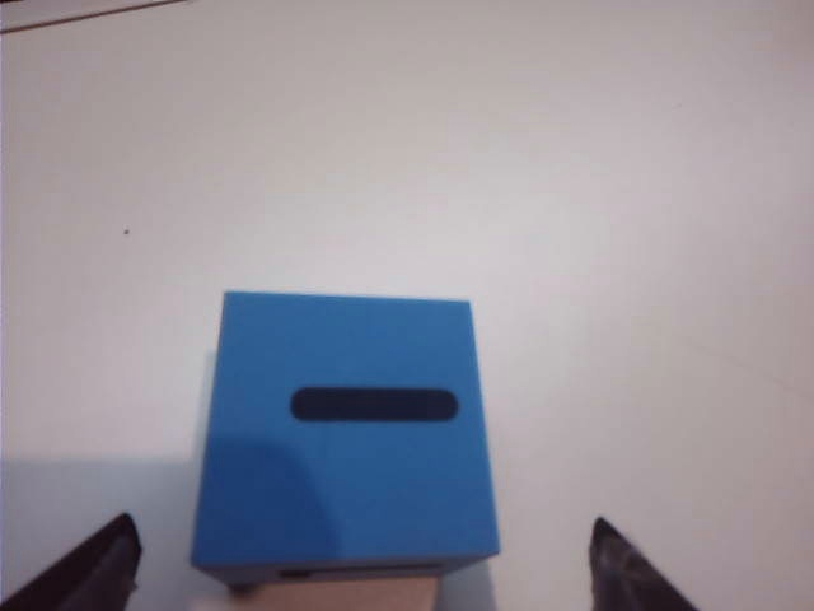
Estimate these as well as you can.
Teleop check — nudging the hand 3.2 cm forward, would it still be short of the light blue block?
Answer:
No.
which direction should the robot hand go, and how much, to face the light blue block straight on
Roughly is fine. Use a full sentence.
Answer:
The alignment correction needed for the light blue block in the end effector's frame is 0 cm to the left and 1 cm up.
